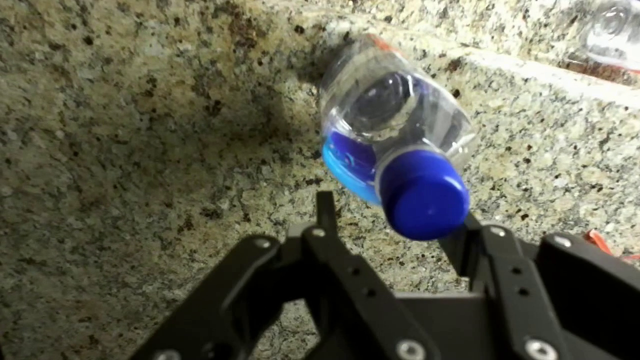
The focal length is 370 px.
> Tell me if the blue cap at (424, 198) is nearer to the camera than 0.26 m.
yes
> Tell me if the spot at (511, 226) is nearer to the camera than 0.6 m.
yes
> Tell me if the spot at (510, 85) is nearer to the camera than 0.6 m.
yes
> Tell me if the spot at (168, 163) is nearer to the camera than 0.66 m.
yes
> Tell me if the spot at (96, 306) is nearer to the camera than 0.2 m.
no
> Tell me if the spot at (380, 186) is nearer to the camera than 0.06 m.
no
